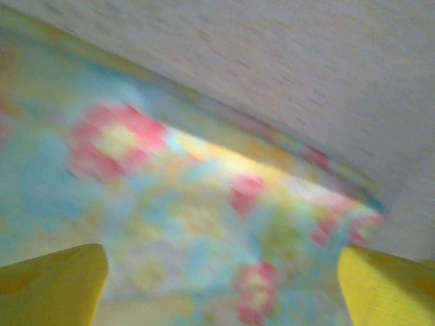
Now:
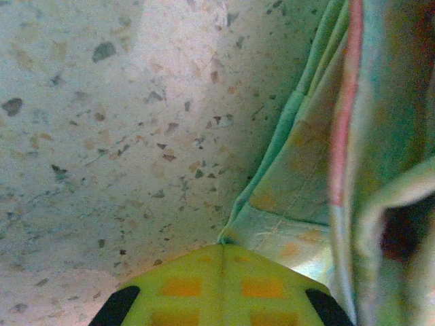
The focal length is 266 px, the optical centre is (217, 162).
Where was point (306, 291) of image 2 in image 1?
on the gripper
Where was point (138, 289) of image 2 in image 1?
on the gripper
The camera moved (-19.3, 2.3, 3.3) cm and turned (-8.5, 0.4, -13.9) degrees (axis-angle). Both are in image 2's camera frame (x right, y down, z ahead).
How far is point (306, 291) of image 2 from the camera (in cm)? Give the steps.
Match in image 1: it moves with the camera, so can't triangulate
Depth ~ 6.1 cm
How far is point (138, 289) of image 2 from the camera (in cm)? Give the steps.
Match in image 1: it moves with the camera, so can't triangulate
Depth ~ 6.2 cm
